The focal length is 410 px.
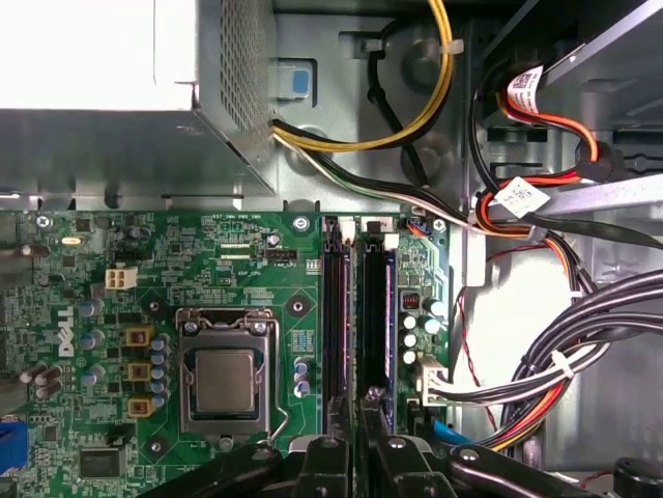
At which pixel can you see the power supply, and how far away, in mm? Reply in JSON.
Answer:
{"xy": [125, 115], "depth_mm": 76}

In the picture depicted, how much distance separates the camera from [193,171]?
140mm

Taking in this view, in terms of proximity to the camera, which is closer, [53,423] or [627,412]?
[53,423]

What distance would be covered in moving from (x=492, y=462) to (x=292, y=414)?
0.470 feet

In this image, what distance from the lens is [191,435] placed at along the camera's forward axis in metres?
0.22

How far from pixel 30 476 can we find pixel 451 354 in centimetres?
23.4

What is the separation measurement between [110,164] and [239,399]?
13.4cm

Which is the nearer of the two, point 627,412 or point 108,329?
point 108,329

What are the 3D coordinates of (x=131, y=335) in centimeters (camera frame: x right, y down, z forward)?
(-10.1, 4.1, 20.8)

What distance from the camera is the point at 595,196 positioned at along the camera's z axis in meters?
0.12

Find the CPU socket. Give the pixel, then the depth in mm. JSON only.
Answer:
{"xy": [223, 379], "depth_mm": 210}

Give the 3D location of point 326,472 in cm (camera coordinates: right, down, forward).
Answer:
(-0.1, 4.5, 8.5)

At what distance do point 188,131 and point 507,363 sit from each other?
0.22 m

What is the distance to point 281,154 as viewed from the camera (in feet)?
0.73

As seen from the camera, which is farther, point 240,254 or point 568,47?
point 240,254

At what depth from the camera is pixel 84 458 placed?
212 mm

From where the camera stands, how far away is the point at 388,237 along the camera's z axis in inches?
7.76

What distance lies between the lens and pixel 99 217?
0.21 m

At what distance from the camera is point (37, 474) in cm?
21.4
